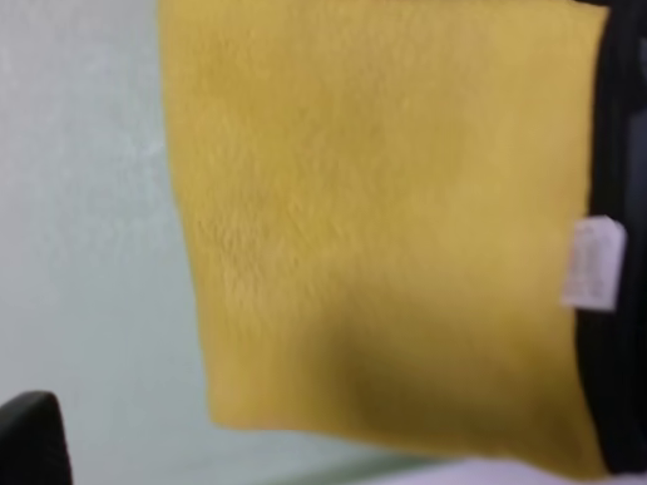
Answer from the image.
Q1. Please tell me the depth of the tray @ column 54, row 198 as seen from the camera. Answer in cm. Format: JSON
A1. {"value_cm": 27.5}

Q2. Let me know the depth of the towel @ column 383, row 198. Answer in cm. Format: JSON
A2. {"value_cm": 23.1}

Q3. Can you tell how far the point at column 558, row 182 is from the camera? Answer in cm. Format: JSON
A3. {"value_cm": 22.1}

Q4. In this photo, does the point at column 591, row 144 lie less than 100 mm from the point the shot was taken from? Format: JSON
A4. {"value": false}

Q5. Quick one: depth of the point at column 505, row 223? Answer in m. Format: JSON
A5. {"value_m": 0.223}

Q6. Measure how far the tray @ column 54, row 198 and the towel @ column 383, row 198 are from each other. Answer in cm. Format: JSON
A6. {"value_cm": 12.2}

